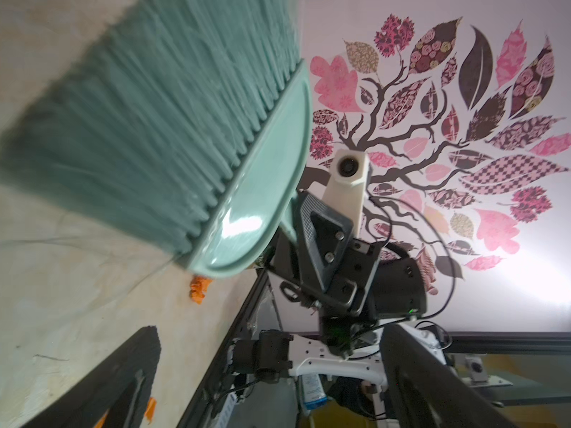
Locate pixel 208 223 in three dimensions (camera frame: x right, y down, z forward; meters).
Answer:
(-0.030, 0.003, 0.091)

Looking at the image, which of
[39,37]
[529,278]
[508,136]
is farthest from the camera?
[529,278]

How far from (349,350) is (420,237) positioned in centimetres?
52.7

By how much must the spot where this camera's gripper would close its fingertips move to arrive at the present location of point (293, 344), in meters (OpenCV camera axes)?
(0.023, 0.194, 0.391)

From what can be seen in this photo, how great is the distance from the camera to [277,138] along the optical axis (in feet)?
0.402

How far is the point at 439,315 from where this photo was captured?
778 mm

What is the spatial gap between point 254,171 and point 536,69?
0.775 m

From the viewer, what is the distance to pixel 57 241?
0.851ft

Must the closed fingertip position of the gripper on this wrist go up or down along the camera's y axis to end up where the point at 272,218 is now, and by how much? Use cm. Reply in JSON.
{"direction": "up", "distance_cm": 4.5}

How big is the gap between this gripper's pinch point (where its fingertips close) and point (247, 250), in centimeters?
4.2

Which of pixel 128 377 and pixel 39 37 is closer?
pixel 128 377

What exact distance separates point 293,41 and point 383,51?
61.6 centimetres

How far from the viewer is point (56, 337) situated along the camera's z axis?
24.9 centimetres

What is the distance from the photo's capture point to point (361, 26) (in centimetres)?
59.0

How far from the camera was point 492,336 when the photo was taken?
752mm

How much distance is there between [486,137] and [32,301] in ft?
2.892

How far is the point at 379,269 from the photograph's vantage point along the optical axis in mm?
278

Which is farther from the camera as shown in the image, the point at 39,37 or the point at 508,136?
the point at 508,136

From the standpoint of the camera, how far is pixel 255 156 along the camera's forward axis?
0.349 ft

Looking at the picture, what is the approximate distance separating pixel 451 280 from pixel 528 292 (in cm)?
17.9

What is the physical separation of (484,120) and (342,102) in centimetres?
33.5

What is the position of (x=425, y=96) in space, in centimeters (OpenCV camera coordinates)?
(34.4, -27.5, 61.2)

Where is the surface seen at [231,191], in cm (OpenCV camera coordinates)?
(-2.2, -0.9, 9.6)

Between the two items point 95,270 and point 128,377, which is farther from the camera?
point 95,270

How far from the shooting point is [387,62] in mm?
604

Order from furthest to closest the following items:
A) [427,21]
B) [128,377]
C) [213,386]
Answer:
[427,21]
[213,386]
[128,377]

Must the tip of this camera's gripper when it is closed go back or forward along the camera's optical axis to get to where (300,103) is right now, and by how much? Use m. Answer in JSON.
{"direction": "forward", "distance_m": 0.041}
